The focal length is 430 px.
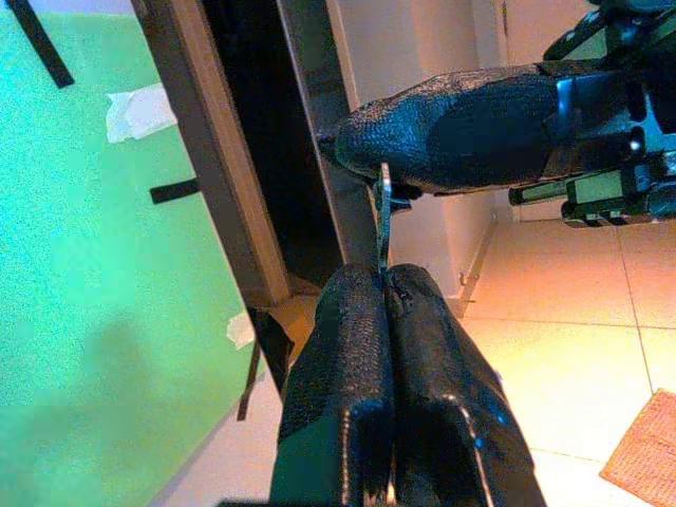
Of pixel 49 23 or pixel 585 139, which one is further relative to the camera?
pixel 49 23

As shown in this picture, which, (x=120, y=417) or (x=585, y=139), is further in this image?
(x=120, y=417)

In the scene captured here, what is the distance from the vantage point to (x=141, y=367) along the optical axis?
43.6cm

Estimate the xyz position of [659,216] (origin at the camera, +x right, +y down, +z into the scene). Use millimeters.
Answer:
(80, -10, 107)

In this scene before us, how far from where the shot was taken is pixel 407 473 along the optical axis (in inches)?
2.46

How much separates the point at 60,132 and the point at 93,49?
92 millimetres

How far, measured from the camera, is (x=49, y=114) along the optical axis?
37.1 cm

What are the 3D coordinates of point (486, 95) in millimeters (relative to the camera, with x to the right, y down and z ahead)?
(35, -39, 105)

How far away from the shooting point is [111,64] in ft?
1.378

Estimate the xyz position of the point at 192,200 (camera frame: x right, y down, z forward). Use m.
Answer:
(-0.176, -0.064, 0.502)

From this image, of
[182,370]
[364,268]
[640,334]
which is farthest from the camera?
[640,334]

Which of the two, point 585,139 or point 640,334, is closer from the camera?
point 585,139

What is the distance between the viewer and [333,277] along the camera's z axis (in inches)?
3.91

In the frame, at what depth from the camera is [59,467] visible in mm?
366

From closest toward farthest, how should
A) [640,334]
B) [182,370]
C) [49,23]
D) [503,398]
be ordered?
[503,398] → [49,23] → [182,370] → [640,334]

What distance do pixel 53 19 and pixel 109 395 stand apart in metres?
0.345

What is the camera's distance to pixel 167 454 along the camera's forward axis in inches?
18.04

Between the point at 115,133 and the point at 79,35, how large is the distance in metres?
0.090

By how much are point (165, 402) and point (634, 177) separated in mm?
473

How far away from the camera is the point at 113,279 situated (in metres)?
0.416

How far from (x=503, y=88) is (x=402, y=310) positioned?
6.6 cm

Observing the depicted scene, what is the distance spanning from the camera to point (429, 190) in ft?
0.364
